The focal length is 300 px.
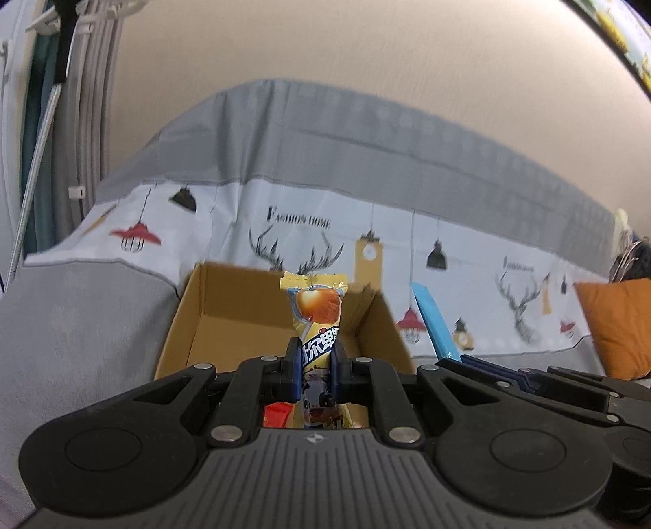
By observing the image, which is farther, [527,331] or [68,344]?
[527,331]

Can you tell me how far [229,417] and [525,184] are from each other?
93.8 centimetres

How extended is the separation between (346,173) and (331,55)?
14.34 inches

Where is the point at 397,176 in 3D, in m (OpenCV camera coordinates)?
(0.171, -0.212, 0.637)

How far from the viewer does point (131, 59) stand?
603mm

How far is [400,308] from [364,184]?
270mm

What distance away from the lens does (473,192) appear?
2.226ft

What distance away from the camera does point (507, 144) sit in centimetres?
76.4

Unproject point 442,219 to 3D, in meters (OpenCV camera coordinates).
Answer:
(0.284, -0.123, 0.661)

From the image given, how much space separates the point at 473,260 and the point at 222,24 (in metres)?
0.911

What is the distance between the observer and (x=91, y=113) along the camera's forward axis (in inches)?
22.85

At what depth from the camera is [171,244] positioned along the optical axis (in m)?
0.397

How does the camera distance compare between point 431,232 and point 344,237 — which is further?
point 431,232

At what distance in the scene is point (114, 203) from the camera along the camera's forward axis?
0.483 meters

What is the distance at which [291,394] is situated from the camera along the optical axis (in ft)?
0.327

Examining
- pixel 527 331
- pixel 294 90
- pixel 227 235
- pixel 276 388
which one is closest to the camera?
pixel 276 388

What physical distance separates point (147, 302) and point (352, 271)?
1.267 ft

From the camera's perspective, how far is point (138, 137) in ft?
2.386

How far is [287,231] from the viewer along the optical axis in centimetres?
56.6

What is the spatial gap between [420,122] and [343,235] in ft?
1.157

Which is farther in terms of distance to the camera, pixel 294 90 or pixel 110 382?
pixel 294 90

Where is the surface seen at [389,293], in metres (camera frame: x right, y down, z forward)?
(0.141, 0.043, 0.601)

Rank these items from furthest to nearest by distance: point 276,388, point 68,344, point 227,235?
point 227,235 → point 68,344 → point 276,388
